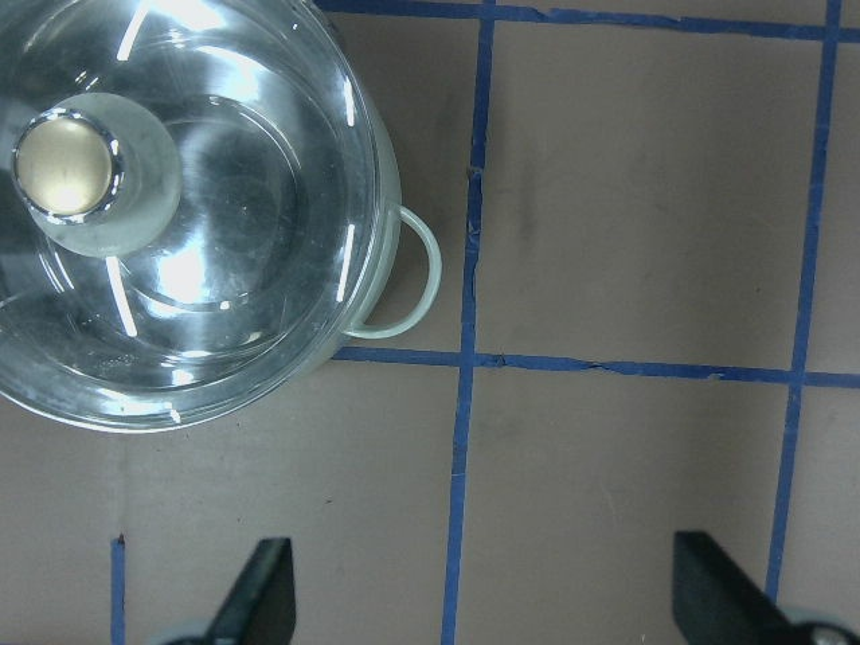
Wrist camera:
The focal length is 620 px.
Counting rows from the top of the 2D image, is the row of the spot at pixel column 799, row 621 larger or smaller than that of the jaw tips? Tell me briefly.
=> The row number is larger for the spot at pixel column 799, row 621.
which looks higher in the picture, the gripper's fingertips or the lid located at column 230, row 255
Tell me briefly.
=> The lid located at column 230, row 255 is higher in the picture.
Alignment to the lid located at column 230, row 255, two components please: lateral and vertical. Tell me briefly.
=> Slide 13.7 centimetres left and 7.3 centimetres up.
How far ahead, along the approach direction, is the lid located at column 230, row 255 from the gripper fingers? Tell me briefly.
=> It's 23.4 centimetres.
